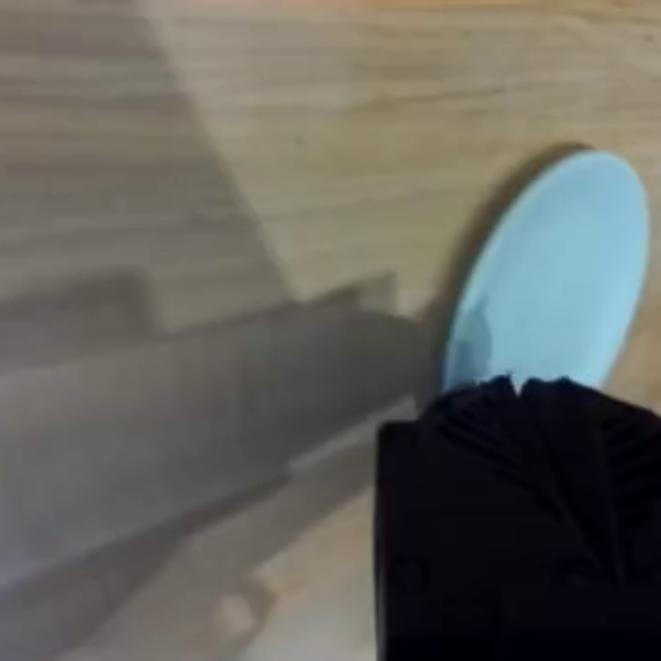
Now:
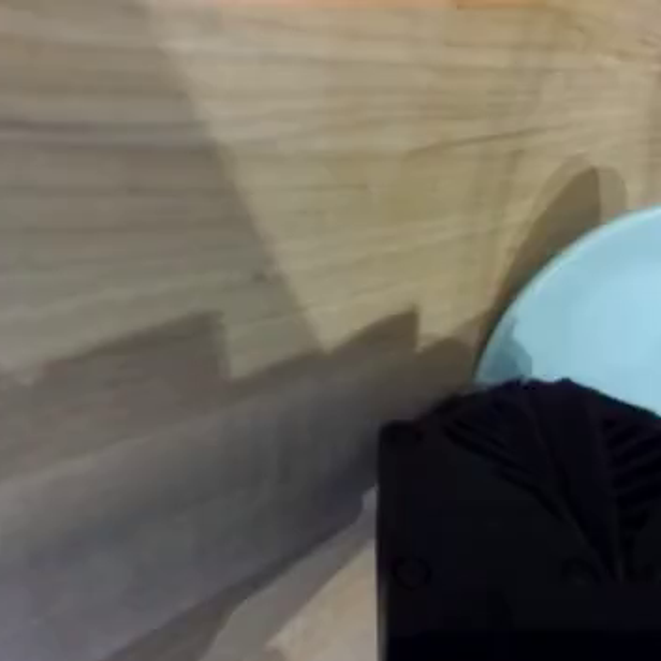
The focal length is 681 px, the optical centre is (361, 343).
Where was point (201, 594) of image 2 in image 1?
[169, 513]
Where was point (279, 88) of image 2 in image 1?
[199, 51]
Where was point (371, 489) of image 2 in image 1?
[345, 435]
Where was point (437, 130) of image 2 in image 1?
[376, 90]
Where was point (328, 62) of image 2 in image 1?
[247, 27]
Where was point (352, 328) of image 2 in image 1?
[304, 276]
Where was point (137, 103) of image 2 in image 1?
[59, 64]
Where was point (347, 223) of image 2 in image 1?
[286, 176]
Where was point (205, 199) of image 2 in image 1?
[133, 148]
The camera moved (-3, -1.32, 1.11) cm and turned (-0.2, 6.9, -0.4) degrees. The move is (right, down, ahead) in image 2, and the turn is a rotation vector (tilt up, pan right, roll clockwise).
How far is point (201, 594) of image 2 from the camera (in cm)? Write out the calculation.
Same point in image 1: (169, 513)
Lens distortion: small
With the camera's turn undone = (169, 513) rotated by (0.2, -6.9, 0.4) degrees = (76, 516)
Shift in x = 76 - 201 = -125 px
Pixels from centre = 76 - 361 = -285 px
Depth = (focal length * move right - pixels from centre * move ahead) / shift = (681 * (-3) - (-285) * 1.11) / (-125) = (-2043 - (-316.35)) / (-125) = -1726.65 / (-125) = 13.8 cm
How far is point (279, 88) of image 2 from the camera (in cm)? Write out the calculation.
Same point in image 1: (199, 51)
Lens distortion: small
With the camera's turn undone = (199, 51) rotated by (0.2, -6.9, 0.4) degrees = (111, 36)
Shift in x = 111 - 279 = -168 px
Pixels from centre = 111 - 361 = -250 px
Depth = (focal length * move right - pixels from centre * move ahead) / shift = (681 * (-3) - (-250) * 1.11) / (-168) = (-2043 - (-277.5)) / (-168) = -1765.5 / (-168) = 10.5 cm
